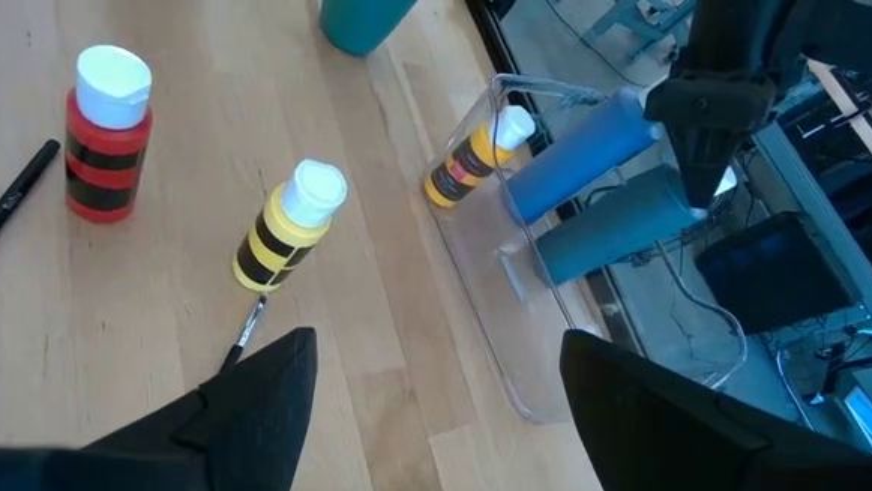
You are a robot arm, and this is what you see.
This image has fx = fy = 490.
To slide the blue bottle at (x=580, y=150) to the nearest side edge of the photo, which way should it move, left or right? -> right
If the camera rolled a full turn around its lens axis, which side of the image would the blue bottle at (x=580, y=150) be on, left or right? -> right
